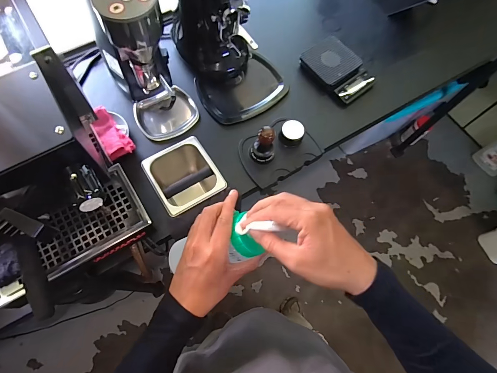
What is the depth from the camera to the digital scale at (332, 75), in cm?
80.4
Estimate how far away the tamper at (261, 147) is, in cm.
69.1
